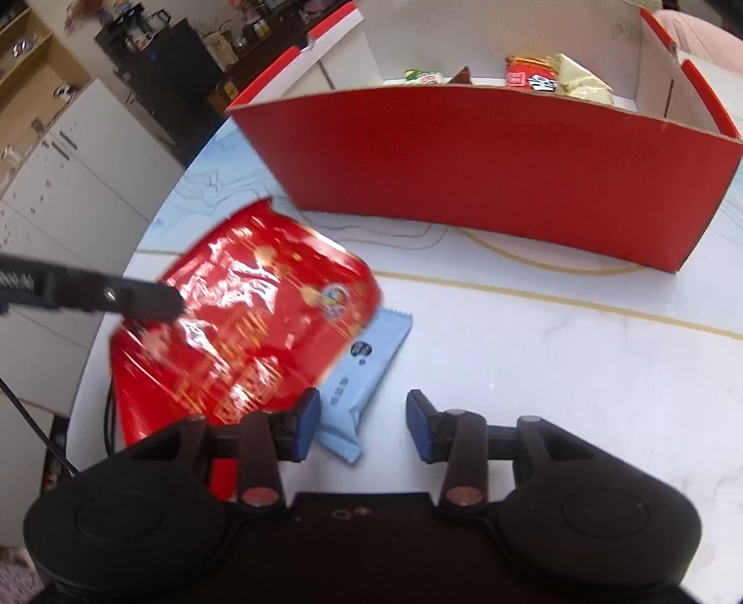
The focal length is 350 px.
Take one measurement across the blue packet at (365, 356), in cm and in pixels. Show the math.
True span: about 8.4 cm
Endpoints: (328, 449), (385, 307)
Span in pixels = sqrt((385 - 328)^2 + (449 - 307)^2) = 153 px
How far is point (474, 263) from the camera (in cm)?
19.7
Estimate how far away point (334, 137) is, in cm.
16.7
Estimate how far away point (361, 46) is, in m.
0.260
